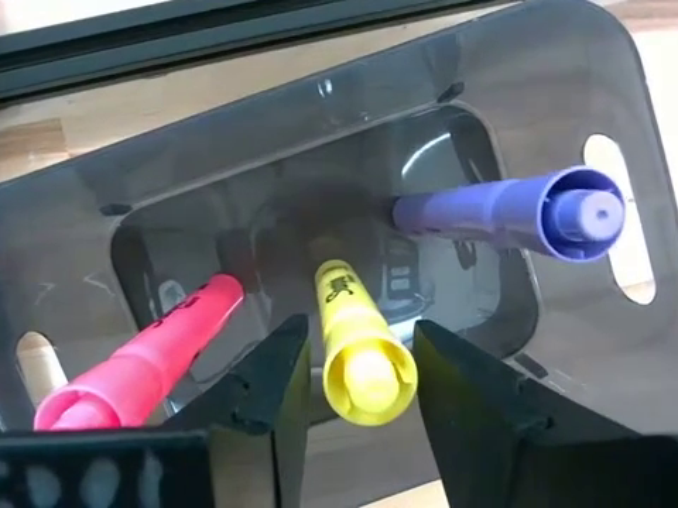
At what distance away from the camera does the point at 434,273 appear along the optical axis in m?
0.21

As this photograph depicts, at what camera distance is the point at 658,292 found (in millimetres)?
143

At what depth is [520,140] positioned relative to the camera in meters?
0.20

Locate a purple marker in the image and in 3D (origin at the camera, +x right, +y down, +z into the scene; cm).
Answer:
(520, 216), at (3.6, -0.8, 9.3)

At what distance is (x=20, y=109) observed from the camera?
0.617ft

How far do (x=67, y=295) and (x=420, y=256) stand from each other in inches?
5.91

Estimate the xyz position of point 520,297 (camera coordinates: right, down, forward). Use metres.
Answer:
(0.084, 0.020, 0.213)

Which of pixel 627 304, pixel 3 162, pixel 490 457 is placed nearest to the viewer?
pixel 490 457

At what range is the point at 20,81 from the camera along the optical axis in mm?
170

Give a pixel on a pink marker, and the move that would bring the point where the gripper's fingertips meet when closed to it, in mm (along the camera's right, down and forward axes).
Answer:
[140, 370], offset (-51, 6, -10)

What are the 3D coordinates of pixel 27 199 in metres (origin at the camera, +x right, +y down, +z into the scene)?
(-0.086, -0.015, 0.122)

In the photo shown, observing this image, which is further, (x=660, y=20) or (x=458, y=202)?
(x=660, y=20)

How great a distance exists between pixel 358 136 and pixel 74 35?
11.7 cm

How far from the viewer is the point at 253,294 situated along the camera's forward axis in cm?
20.4

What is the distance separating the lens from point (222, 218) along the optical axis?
199 millimetres

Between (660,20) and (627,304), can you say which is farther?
(660,20)

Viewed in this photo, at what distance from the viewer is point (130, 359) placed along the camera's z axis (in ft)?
0.33

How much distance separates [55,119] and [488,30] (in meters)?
0.17

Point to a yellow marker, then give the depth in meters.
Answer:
(351, 318), 0.102 meters

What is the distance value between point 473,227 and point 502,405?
0.06 m
